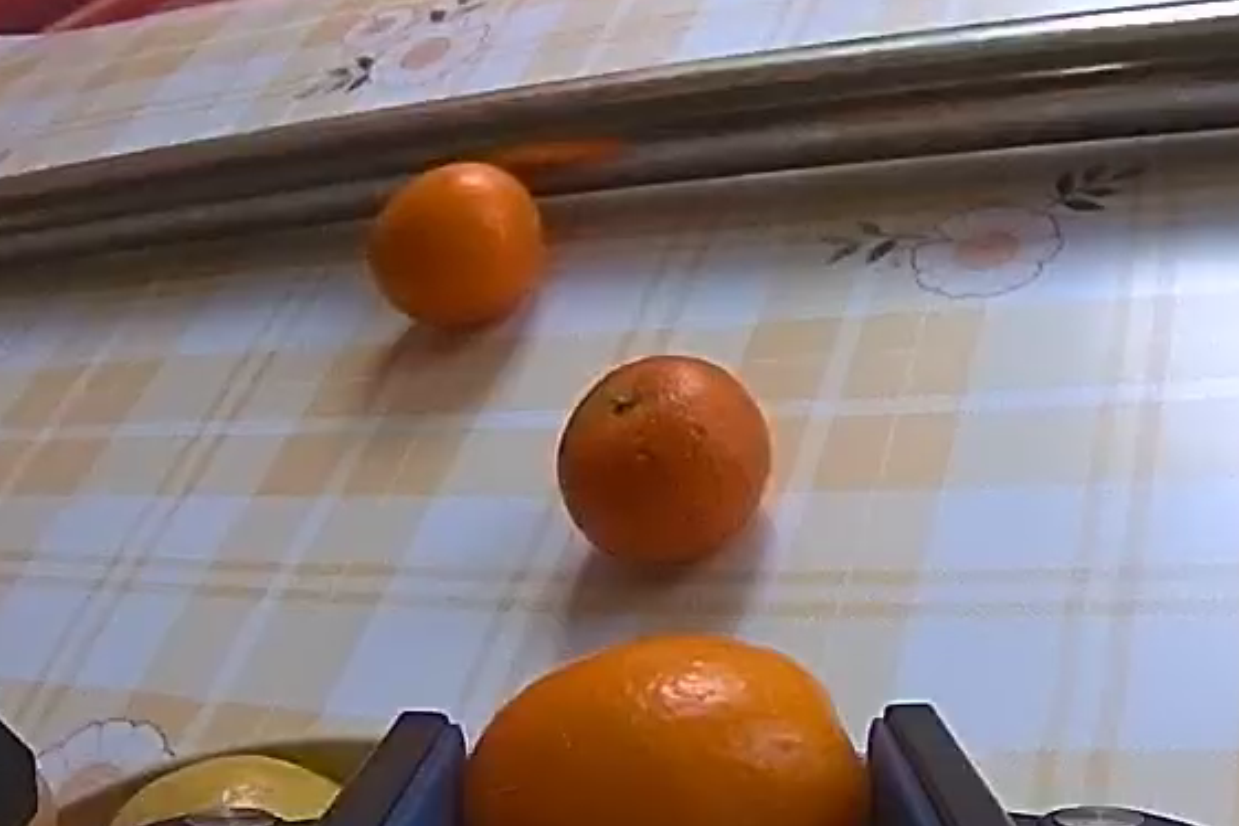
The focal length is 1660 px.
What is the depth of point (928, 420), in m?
0.30
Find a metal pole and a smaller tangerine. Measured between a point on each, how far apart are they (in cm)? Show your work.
Metal pole: at (588, 146), depth: about 38.1 cm
Smaller tangerine: at (453, 246), depth: about 35.9 cm
Offset across the image: about 3.7 cm
Depth offset = 38.1 - 35.9 = 2.2 cm
Total distance = sqrt(offset across the image^2 + depth offset^2) = sqrt(3.7^2 + 2.2^2) = 4.3 cm
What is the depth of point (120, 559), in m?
0.35
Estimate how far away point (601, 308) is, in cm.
36.4
